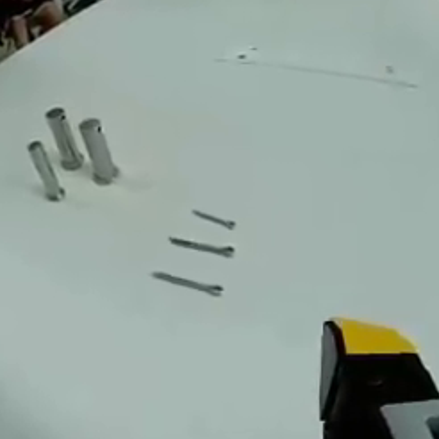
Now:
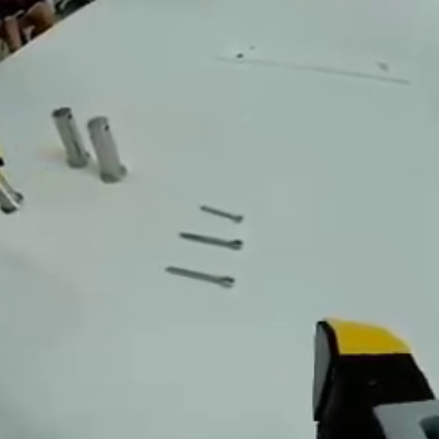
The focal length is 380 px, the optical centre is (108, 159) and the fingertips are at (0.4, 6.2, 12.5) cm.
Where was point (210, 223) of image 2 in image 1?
[202, 229]
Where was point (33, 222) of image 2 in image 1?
[25, 225]
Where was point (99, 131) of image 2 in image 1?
[91, 132]
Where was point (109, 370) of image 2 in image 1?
[94, 377]
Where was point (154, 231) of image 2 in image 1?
[145, 236]
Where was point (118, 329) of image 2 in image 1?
[104, 335]
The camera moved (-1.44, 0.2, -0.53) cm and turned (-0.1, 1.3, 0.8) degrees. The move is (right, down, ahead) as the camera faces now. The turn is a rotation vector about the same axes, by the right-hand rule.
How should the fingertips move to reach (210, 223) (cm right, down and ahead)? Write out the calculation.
Match in image 1: (202, 229)
Lens distortion: too large to triangulate
Estimated depth ≈ 30.5 cm
Right of the camera ≈ 8.5 cm
Down from the camera ≈ 5.4 cm
From the fingertips = (right, down, depth) - fingertips = (8.5, 5.4, 30.5) - (0.4, 6.2, 12.5) = (8.1, -0.8, 18.0) cm
Between the fingers? no
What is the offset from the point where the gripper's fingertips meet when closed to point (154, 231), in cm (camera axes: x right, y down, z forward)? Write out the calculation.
Match in image 1: (145, 236)
Lens distortion: small
Without the rotation = (145, 236) rotated by (0.1, -1.3, -0.8) degrees = (137, 235)
Disparity in x = 137 - 154 = -17 px
Pixels from centre = 137 - 108 = 29 px
Depth = (focal length * move right - pixels from centre * move ahead) / disparity = (380 * (-1.44) - 29 * (-0.53)) / (-17) = (-547.2 - (-15.37)) / (-17) = -531.83 / (-17) = 31.3 cm
Right of the camera = (x - centre x) * depth / focal length = (154 - 108) * 31.3 / 380 = 3.8 cm
Down from the camera = (y - centre y) * depth / focal length = (231 - 159) * 31.3 / 380 = 5.9 cm
From the fingertips = (right, down, depth) - fingertips = (3.8, 5.9, 31.3) - (0.4, 6.2, 12.5) = (3.4, -0.3, 18.8) cm
Between the fingers? no
